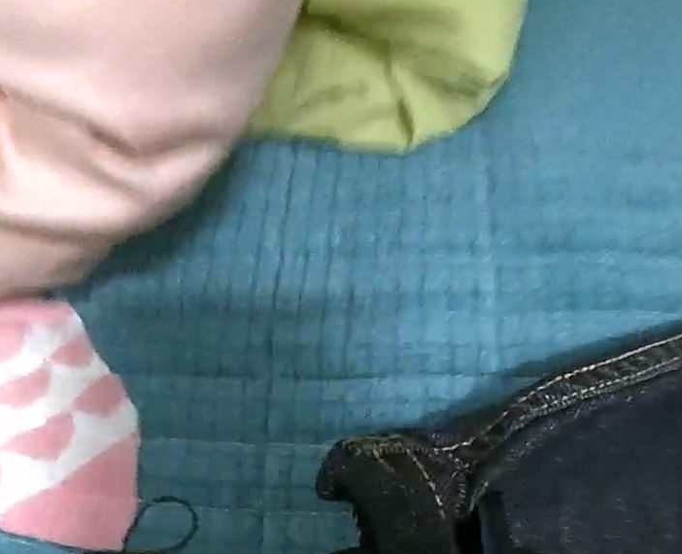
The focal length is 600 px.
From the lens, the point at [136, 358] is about 15.7 cm away.
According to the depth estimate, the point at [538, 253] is 15.5 cm from the camera.
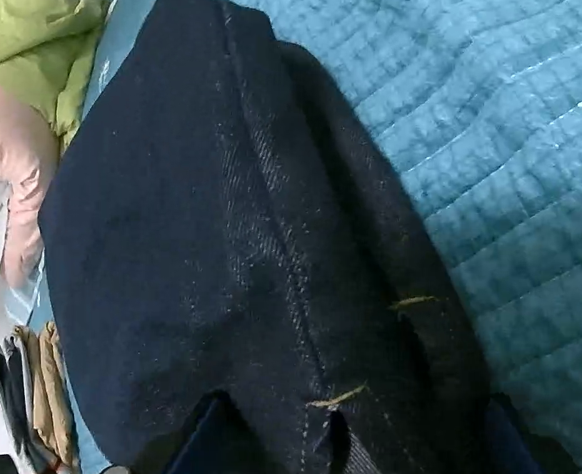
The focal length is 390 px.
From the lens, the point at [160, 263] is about 15.1 cm away.
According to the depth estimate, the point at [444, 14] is 12.9 cm from the camera.
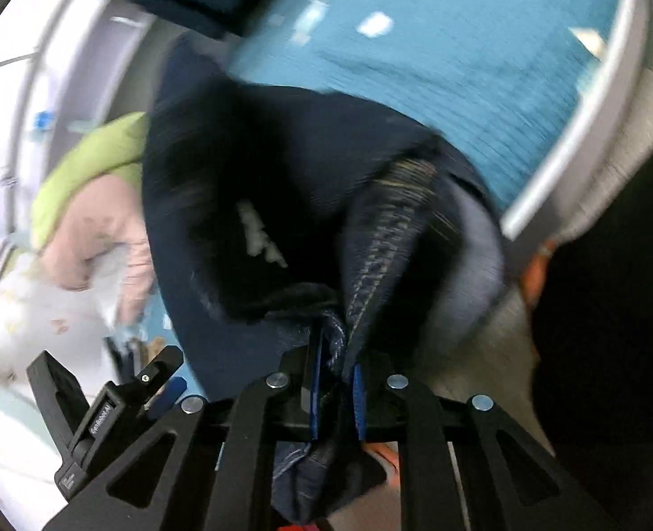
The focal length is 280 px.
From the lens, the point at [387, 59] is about 24.9 cm away.
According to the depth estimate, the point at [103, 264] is 63.1 cm from the camera.
